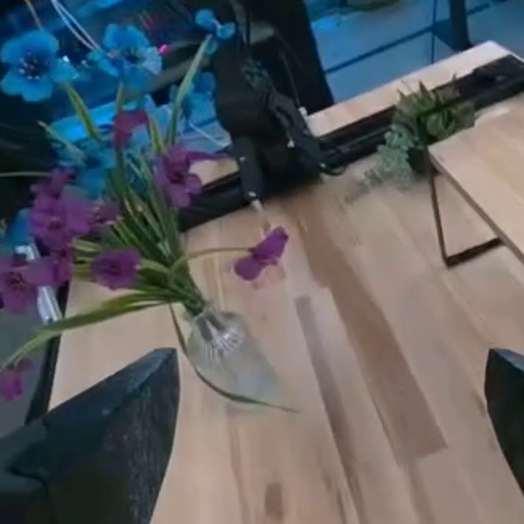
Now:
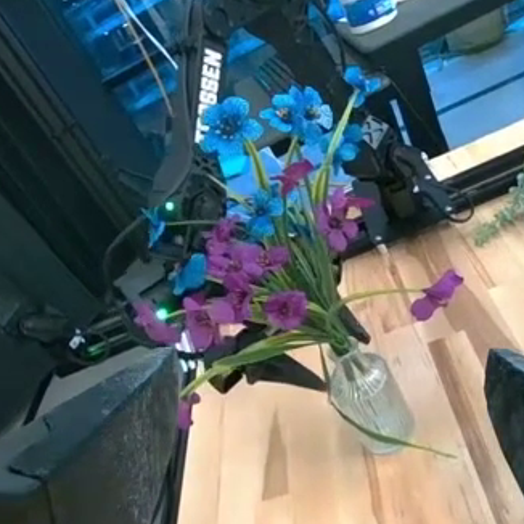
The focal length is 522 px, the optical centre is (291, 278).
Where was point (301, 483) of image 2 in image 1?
hidden
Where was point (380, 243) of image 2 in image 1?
[254, 199]
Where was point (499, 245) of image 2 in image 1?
[367, 203]
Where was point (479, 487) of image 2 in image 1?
[331, 439]
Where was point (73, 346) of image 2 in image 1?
out of view
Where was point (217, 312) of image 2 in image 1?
[33, 273]
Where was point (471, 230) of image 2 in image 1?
[343, 188]
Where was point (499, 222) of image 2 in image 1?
[368, 180]
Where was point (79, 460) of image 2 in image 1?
on the gripper
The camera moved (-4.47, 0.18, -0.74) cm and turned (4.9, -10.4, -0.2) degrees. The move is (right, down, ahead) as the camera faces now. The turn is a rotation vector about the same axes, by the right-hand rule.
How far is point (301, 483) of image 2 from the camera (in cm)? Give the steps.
Match in image 1: hidden, so can't triangulate
Depth by eye: about 53.0 cm
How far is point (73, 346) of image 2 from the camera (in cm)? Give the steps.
Match in image 1: out of view, so can't triangulate
Depth by eye: about 87.8 cm
